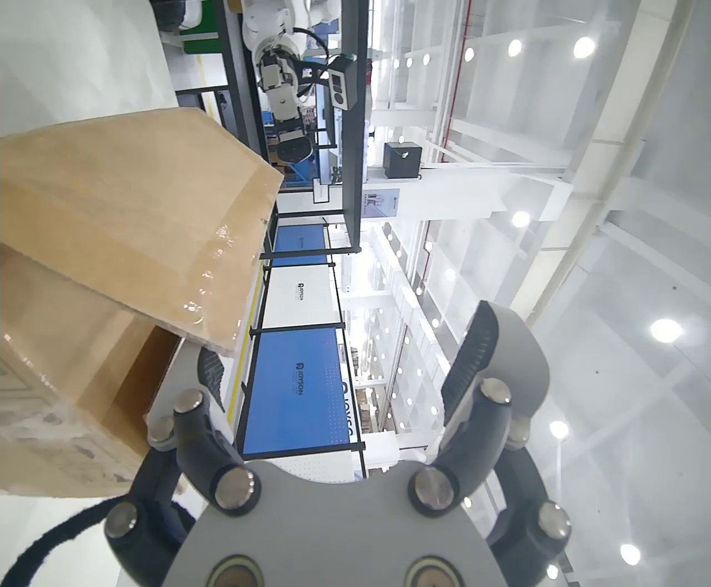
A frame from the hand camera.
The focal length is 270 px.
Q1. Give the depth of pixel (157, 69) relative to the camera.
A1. 0.480m

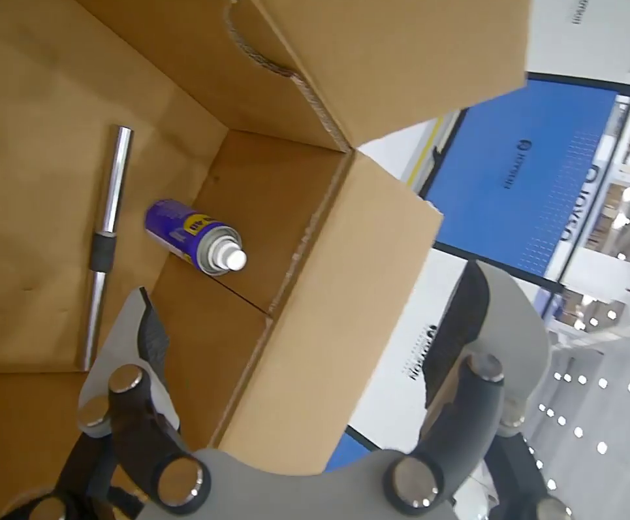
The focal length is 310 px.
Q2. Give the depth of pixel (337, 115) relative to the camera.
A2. 0.228m

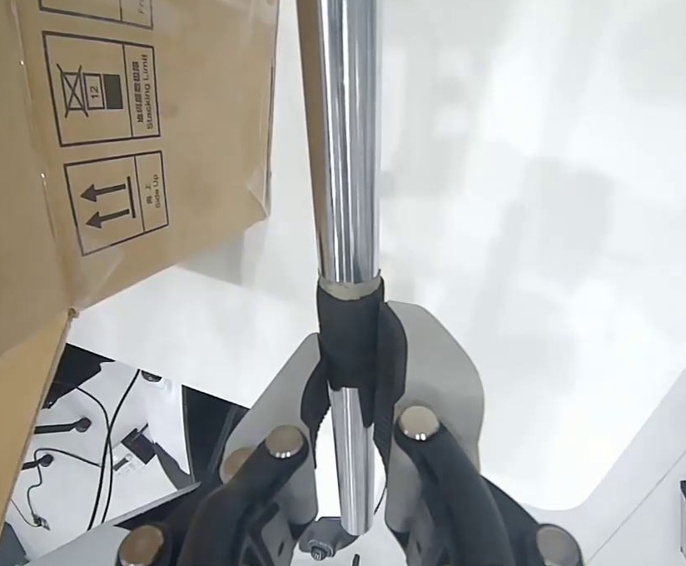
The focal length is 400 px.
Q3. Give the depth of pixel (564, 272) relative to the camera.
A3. 0.244m

